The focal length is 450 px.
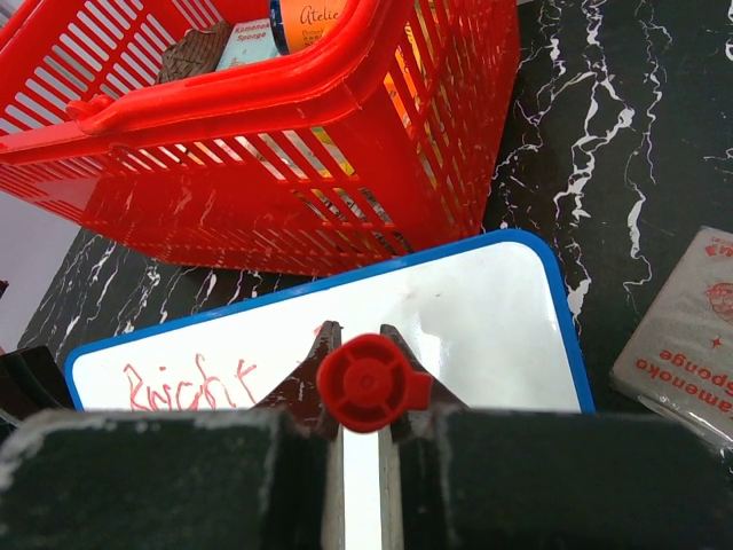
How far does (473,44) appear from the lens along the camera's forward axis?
0.947ft

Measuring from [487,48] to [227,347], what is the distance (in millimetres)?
270

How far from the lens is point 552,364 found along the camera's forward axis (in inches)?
7.76

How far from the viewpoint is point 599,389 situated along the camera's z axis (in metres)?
0.284

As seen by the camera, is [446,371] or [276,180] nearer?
[446,371]

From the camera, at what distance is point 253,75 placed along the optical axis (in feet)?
0.502

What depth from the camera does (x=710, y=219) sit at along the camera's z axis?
29.8 centimetres

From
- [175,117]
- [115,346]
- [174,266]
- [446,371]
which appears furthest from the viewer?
[174,266]

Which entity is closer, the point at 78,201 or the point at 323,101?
the point at 323,101

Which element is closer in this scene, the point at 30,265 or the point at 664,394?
the point at 664,394

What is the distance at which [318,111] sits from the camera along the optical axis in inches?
6.25

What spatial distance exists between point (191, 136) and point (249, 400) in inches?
5.52

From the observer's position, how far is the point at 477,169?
0.336m

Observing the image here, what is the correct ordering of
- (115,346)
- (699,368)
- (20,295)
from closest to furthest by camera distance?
(699,368) → (115,346) → (20,295)

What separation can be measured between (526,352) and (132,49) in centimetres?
53.7

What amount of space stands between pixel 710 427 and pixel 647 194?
0.172 metres

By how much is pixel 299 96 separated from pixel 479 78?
8.10 inches

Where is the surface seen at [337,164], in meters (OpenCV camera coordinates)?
(-0.016, -0.055, 0.213)

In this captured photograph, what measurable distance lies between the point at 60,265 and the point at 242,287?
0.429 m

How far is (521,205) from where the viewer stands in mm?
368

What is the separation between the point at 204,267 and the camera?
51.7 centimetres

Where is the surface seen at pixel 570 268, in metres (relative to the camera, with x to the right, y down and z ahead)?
(0.146, -0.008, 0.326)

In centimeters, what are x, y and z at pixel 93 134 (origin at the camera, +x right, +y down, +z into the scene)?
(-13.0, -6.8, 20.7)
